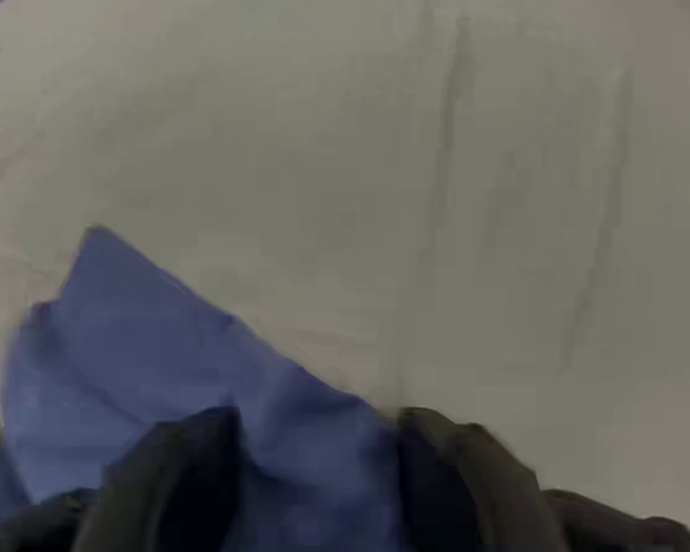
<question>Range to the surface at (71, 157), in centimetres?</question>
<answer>Roughly 15.4 centimetres from the viewpoint.</answer>
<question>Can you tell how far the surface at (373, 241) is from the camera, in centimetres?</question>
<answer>Roughly 12.4 centimetres.</answer>
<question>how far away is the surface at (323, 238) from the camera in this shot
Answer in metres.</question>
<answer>0.125 metres, roughly.</answer>
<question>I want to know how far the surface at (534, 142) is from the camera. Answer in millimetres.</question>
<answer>About 134 millimetres from the camera.</answer>
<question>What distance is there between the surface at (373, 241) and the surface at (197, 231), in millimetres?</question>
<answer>About 69 millimetres apart.</answer>
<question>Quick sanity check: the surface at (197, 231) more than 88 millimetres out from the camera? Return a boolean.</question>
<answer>true</answer>
